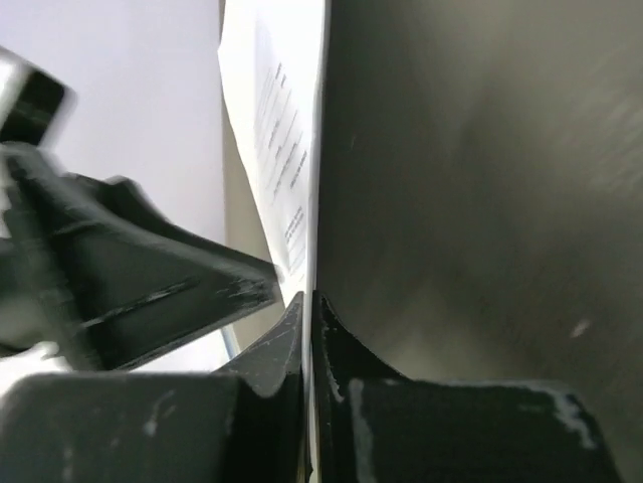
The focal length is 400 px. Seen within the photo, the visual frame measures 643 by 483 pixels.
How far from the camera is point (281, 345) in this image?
0.09 metres

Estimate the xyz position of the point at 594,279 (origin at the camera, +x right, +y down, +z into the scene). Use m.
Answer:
(0.053, 0.007, 0.076)

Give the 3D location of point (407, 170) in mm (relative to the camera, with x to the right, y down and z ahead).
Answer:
(27, -23, 124)

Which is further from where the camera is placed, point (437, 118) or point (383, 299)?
point (383, 299)

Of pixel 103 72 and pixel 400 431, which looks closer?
pixel 400 431

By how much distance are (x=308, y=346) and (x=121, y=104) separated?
1.295 ft

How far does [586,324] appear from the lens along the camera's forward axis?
0.08 m

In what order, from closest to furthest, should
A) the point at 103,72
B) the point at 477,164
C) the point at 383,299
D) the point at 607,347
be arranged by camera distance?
the point at 607,347 < the point at 477,164 < the point at 383,299 < the point at 103,72

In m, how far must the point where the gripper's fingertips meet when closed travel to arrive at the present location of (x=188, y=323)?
0.06

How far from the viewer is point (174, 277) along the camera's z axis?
16.6cm

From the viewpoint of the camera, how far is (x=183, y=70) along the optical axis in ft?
1.29

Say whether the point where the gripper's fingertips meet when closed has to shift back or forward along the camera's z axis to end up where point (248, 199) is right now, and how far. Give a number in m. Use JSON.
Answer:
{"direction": "forward", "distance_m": 0.184}

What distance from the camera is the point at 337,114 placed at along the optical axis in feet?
0.53

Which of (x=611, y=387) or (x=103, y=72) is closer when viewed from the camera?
(x=611, y=387)

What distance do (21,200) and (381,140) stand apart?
13.8 cm

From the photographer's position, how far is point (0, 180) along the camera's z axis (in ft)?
0.48

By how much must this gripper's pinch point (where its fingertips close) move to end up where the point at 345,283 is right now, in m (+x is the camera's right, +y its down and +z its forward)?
(0.014, -0.003, 0.031)

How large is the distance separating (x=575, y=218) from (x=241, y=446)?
0.07 meters

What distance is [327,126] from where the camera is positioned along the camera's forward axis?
0.17m

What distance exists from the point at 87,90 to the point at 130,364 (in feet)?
1.06

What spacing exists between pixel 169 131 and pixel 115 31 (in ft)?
0.34

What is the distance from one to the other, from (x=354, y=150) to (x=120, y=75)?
1.082 ft

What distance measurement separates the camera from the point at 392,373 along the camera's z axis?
76mm

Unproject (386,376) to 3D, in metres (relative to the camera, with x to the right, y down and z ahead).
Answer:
(0.012, 0.025, 0.073)

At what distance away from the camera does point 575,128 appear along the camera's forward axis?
0.07 m

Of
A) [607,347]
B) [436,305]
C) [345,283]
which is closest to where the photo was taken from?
[607,347]

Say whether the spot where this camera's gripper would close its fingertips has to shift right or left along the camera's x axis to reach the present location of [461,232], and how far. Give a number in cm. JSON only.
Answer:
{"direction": "right", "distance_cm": 4.2}
